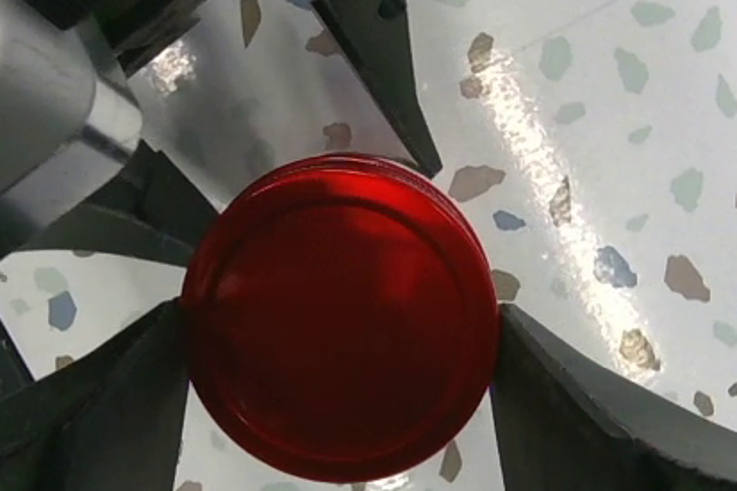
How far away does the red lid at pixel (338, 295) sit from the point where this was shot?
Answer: From the lens, the red lid at pixel (338, 295) is about 0.135 m away.
